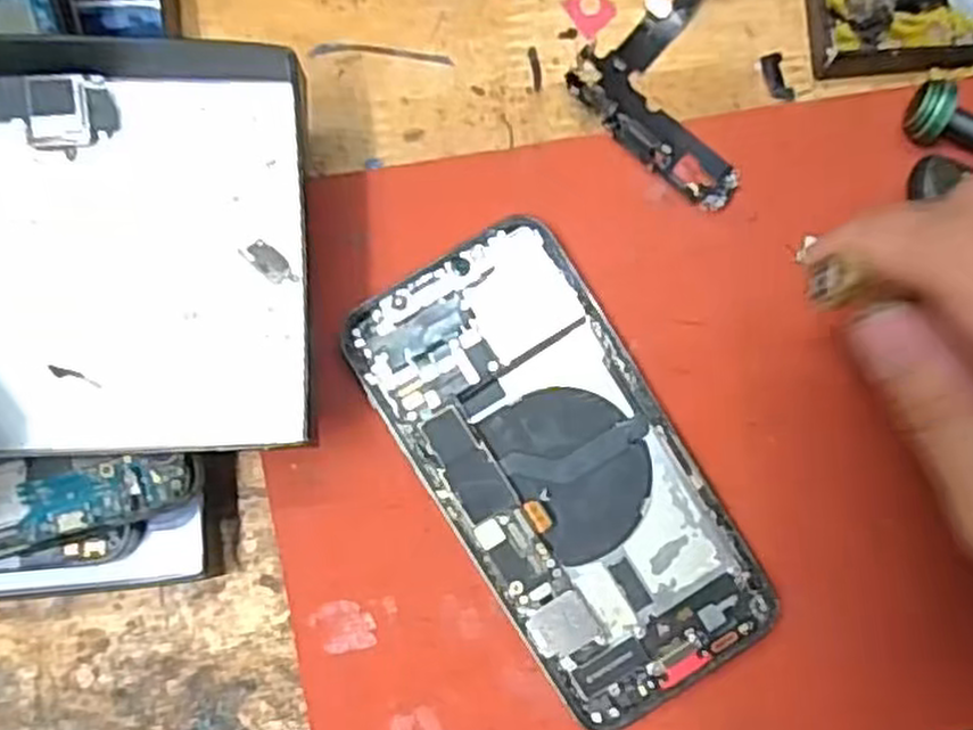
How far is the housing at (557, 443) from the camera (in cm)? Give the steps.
Opposite edges: (428, 265), (698, 681)
Physical span ≈ 15.0 cm
Span in pixels = √((698 − 428)² + (681 − 265)²) = 496 px
Focal length ≈ 870 px
Depth = focal length × physical span ÷ span in pixels = 870 × 15.0 ÷ 496 = 26.3 cm
